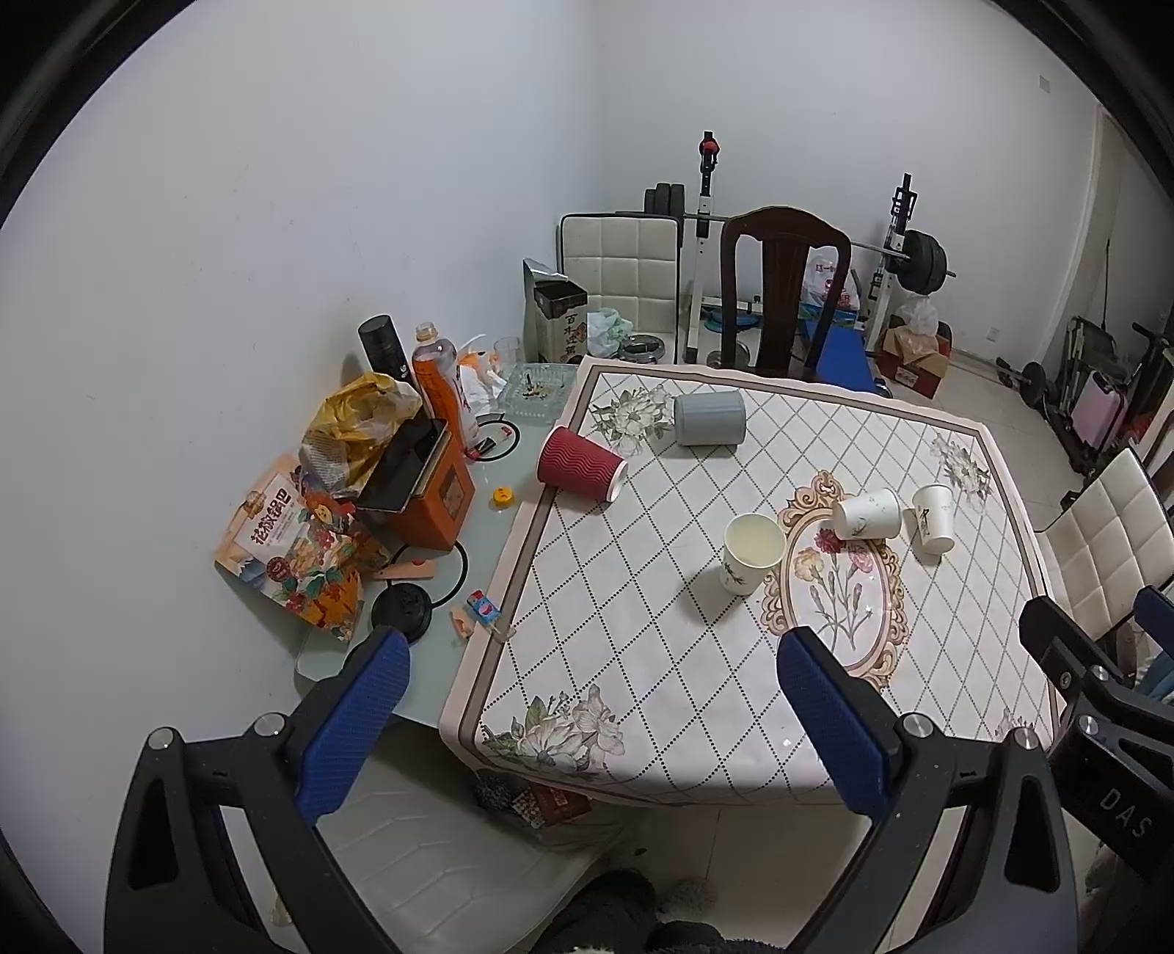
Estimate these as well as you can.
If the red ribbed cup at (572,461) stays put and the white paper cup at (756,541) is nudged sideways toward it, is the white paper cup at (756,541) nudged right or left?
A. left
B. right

A

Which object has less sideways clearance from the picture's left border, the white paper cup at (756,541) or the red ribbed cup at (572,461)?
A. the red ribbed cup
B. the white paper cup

A

